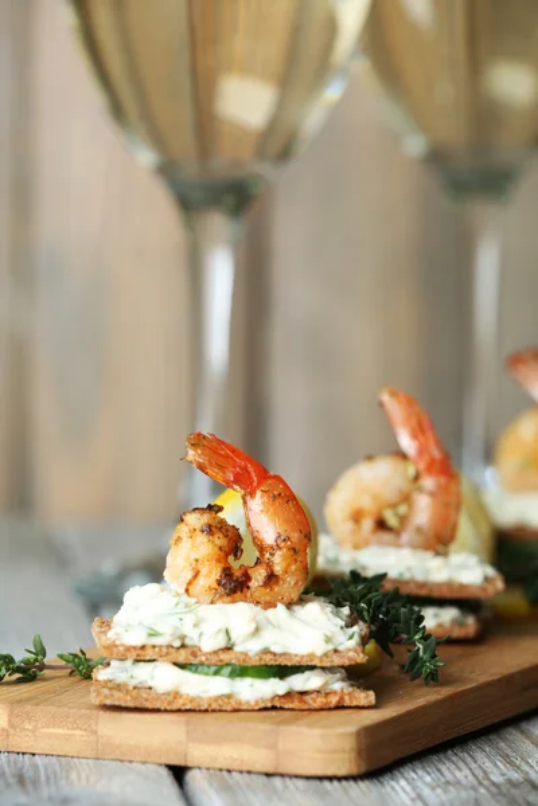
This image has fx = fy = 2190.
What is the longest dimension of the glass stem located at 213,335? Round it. 9 cm
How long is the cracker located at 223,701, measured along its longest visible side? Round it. 6 cm
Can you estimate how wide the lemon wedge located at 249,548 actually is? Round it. 2 cm
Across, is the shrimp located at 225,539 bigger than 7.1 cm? no
